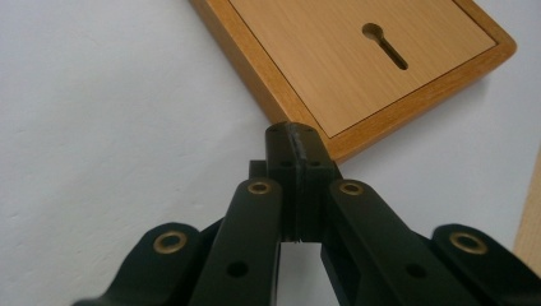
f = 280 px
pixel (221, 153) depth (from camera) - 0.119 metres
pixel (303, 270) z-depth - 0.100 metres
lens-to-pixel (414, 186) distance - 0.124 metres
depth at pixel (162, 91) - 0.128 metres
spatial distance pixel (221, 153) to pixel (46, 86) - 0.084 metres
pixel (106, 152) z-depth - 0.114 metres
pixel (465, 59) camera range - 0.138 metres
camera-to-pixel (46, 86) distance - 0.122 metres
